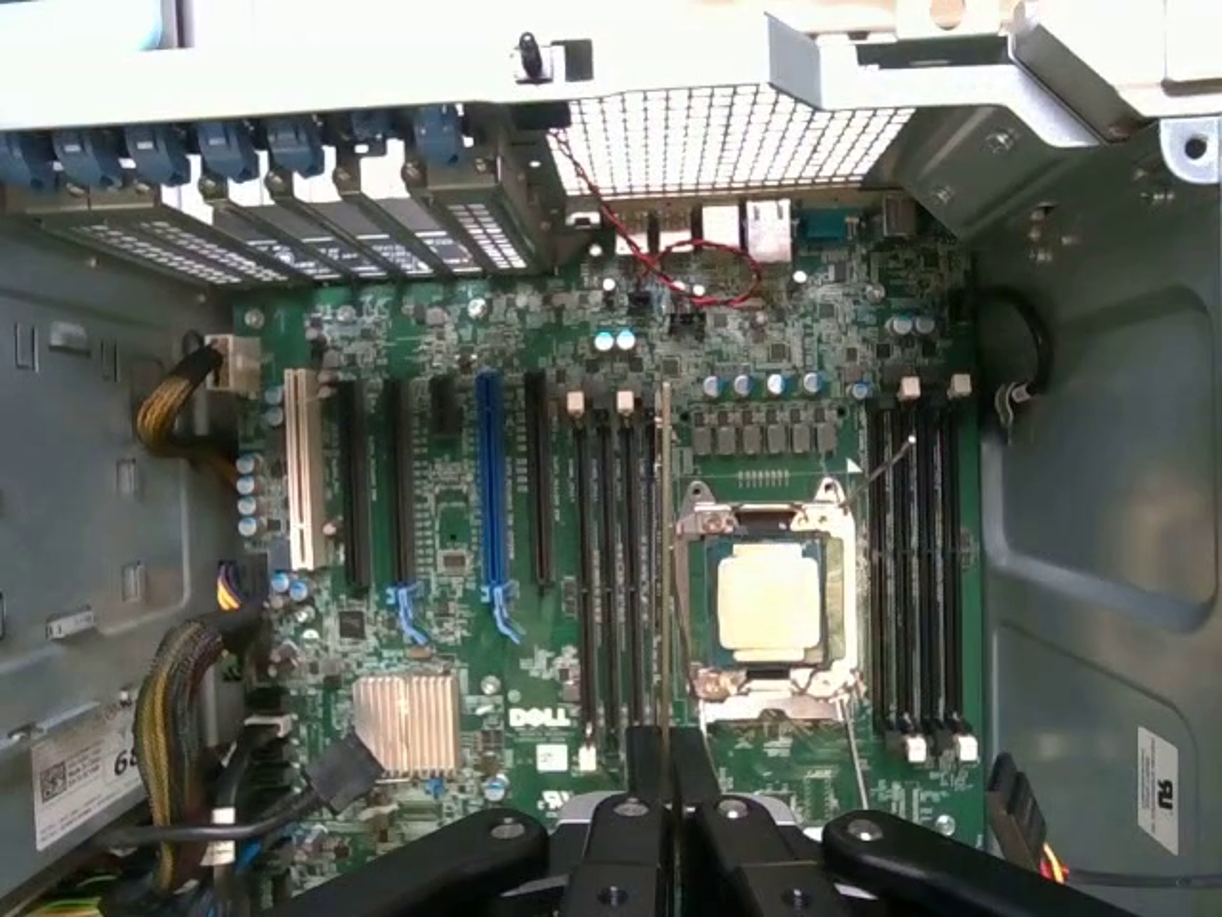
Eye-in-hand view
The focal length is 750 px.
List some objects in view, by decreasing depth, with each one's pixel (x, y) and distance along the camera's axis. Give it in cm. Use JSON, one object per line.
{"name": "silver finned heatsink", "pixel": [409, 723], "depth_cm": 32.9}
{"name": "green motherboard", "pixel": [505, 530], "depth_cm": 32.7}
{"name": "black yellow cable bundle", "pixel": [230, 597], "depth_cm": 29.9}
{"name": "black cable connector", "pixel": [346, 770], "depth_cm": 28.5}
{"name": "black yellow cable bundle", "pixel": [157, 415], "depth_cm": 26.7}
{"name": "black yellow cable bundle", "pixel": [170, 763], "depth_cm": 25.7}
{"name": "gray metal computer case", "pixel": [1075, 148], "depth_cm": 18.3}
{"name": "black cable connector", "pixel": [1014, 816], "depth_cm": 18.3}

